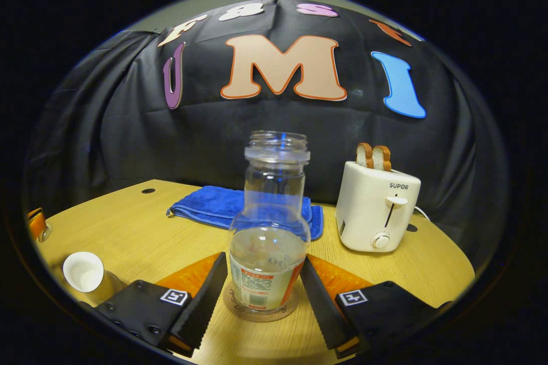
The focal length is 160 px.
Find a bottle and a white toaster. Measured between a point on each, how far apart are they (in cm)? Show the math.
Bottle: pixel (269, 227), depth ≈ 9.7 cm
White toaster: pixel (378, 194), depth ≈ 20.5 cm
Difference across the image ≈ 16.9 cm
Depth difference = 20.5 − 9.7 = 10.8 cm
Distance = √(difference across the image² + depth difference²) = √(16.9² + 10.8²) = 20.1 cm
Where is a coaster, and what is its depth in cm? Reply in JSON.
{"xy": [233, 304], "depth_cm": 13.3}
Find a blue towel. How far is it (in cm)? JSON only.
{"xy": [213, 204], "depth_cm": 38.8}
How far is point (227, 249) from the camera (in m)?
0.253
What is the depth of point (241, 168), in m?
0.506
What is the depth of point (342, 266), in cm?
21.1
